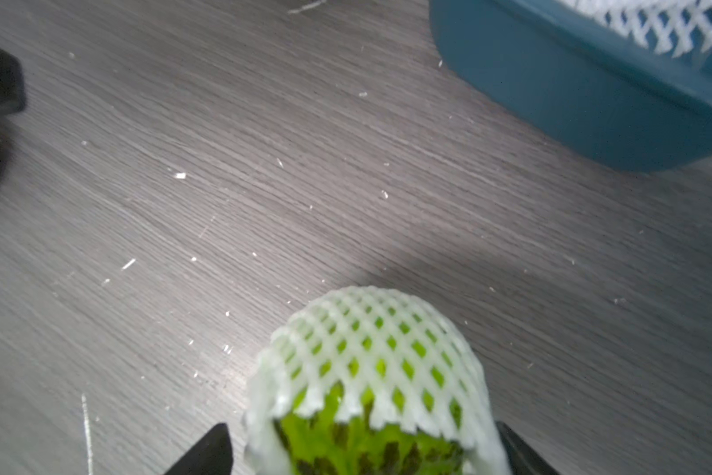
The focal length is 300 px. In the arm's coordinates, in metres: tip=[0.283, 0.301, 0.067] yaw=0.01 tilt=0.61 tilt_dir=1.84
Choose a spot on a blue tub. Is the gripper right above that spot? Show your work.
Blue tub: pixel (643, 110)
Spot straight below the gripper: (385, 390)
Error right in the picture ≈ 0.082 m
Error up in the picture ≈ 0.091 m
Picture right, in the arm's axes = (cos(yaw), sin(yaw)) = (cos(0.01), sin(0.01)) = (1.000, 0.010)
Picture up, in the arm's axes = (-sin(yaw), cos(yaw)) = (-0.010, 1.000)
Move = error right × picture right + error up × picture up = 0.082 × (1.000, 0.010) + 0.091 × (-0.010, 1.000) = (0.081, 0.092) m
New position = tip + move = (0.283, 0.301) + (0.081, 0.092) = (0.364, 0.393) m
Length of the move = √(0.081² + 0.092²) = 0.123 m
Lined up (within 0.02 m)? 0.123 ≥ 0.02, so no
